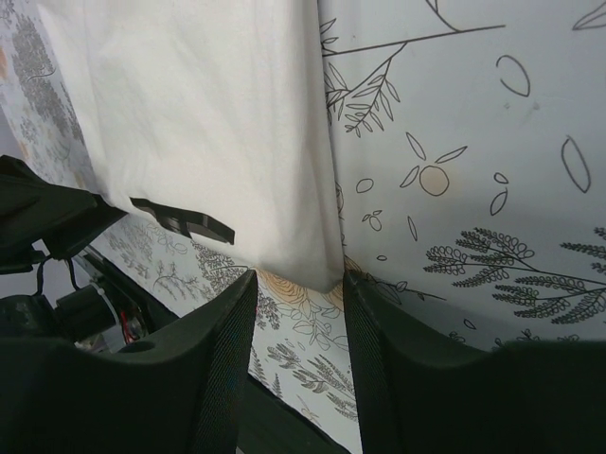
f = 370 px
Right now, the white cloth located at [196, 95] is 8.7 cm from the gripper tips.
